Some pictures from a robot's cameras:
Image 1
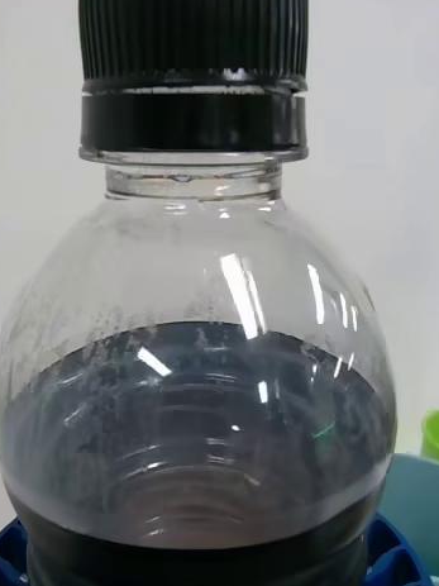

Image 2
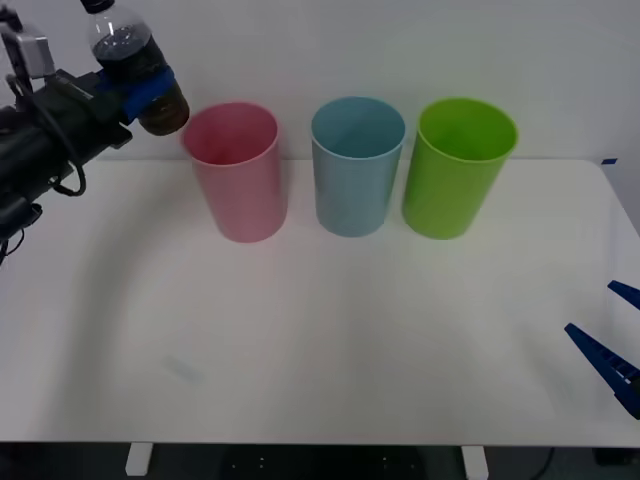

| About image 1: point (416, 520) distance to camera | 452 millimetres. |
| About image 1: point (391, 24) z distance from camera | 470 millimetres. |
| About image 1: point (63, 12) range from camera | 316 millimetres. |
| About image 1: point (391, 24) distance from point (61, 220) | 354 millimetres. |
